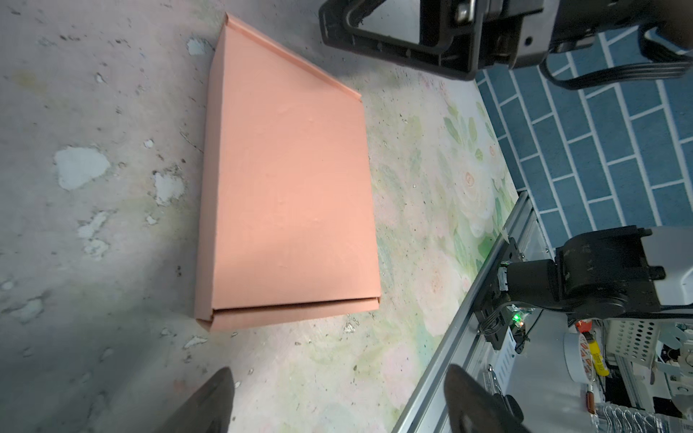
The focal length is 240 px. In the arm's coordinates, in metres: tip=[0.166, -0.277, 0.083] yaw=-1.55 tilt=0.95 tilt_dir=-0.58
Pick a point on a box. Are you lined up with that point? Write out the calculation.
Box: pixel (287, 248)
Where the gripper would land, going straight down: (259, 352)
Offset right in the image ~ -0.007 m, after correcting for the viewing angle (in raw pixels, the point is right of the landing spot)
Offset up in the image ~ 0.052 m
Image right, in the arm's axes = (cos(yaw), sin(yaw)) = (cos(-1.55), sin(-1.55)) = (0.021, -1.000)
Image up, in the arm's axes = (-sin(yaw), cos(yaw)) = (1.000, 0.021)
Move = offset right * image right + offset up * image up = -0.007 * (0.021, -1.000) + 0.052 * (1.000, 0.021) = (0.052, 0.008) m
Goal = tip + move = (0.166, -0.277) + (0.052, 0.008) = (0.218, -0.269) m
Distance to move = sqrt(0.052**2 + 0.008**2) = 0.053 m
Lined up (within 0.02 m)? 0.053 >= 0.02, so no
